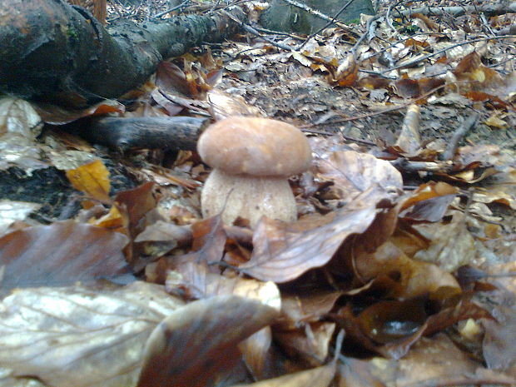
For the mushroom at (251, 168), the width is 63 millimetres.
By my estimate, the mushroom at (251, 168) is 268 millimetres from the camera.
Comparing how far the dry brown leaf at (300, 245) and the small stick at (459, 136) are from the camera, the farther is the small stick.
The estimate for the length of the mushroom cap at (255, 147) is 58 millimetres.
